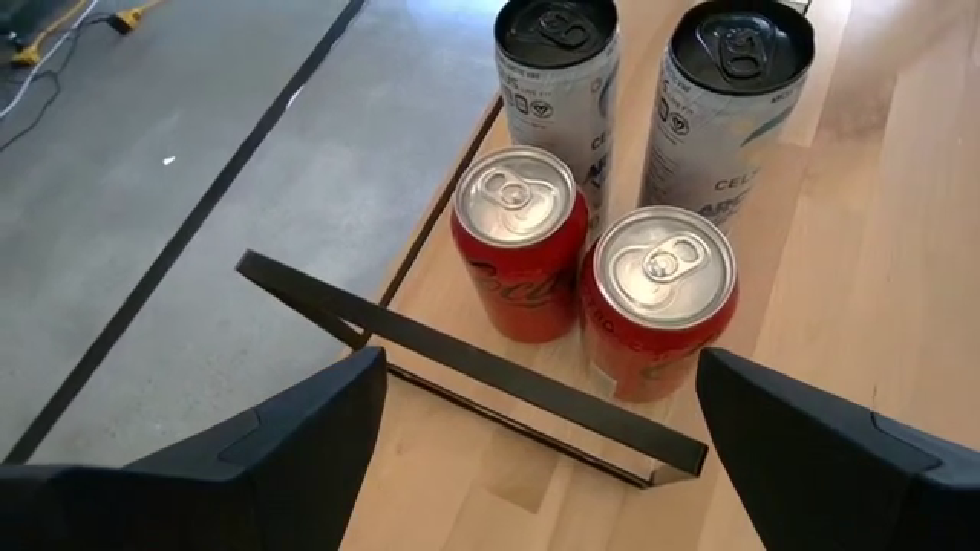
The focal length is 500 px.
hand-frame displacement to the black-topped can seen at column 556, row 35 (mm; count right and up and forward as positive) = (+17, +82, +143)
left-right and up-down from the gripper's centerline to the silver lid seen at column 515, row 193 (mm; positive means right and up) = (-1, +16)
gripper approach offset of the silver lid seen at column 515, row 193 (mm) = 128
